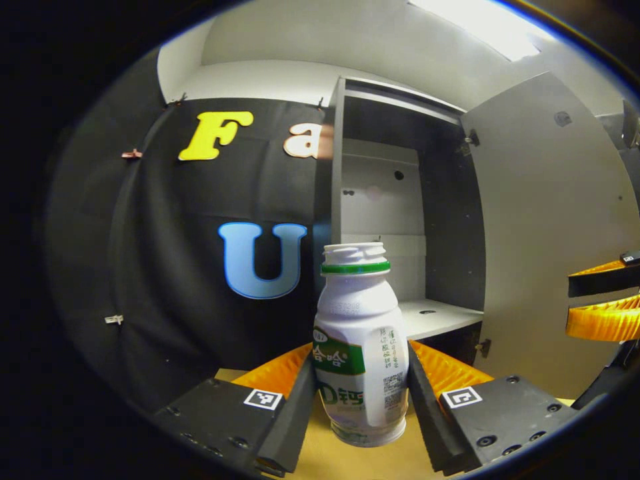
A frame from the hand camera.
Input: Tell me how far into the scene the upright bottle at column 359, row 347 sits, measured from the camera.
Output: 90 mm.
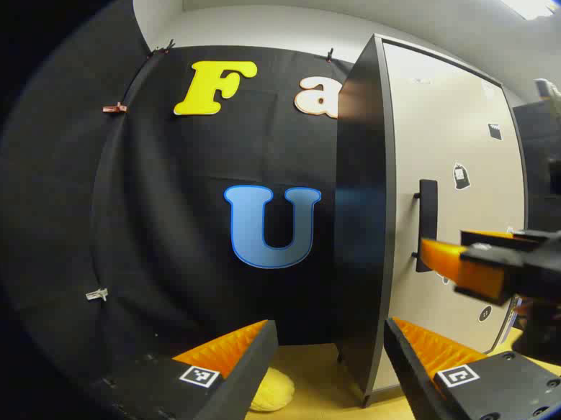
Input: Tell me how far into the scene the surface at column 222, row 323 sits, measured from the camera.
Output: 744 mm.
